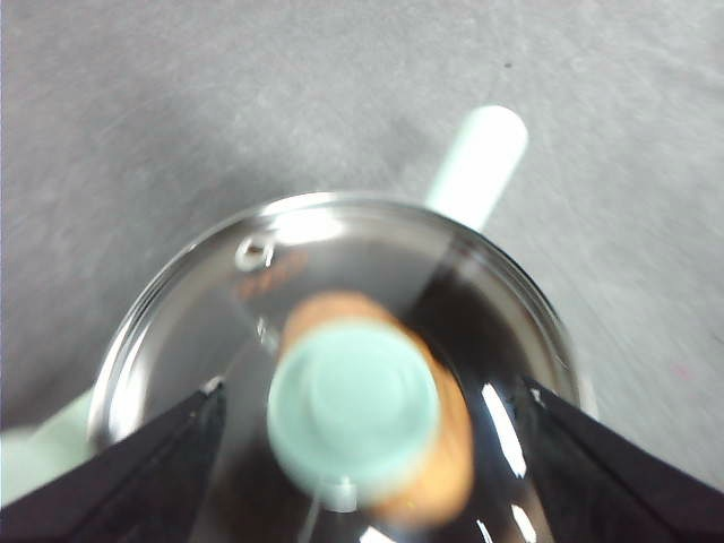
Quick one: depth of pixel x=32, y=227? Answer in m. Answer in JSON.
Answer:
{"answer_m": 0.327}
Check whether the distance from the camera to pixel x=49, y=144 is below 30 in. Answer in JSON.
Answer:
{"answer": true}
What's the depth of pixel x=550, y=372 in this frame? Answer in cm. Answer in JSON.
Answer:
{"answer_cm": 18.1}
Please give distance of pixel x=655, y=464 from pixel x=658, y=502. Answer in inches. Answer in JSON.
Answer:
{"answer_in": 0.4}
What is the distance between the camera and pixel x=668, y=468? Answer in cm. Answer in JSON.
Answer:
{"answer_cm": 8.0}
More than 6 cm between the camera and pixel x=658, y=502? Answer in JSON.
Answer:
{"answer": true}
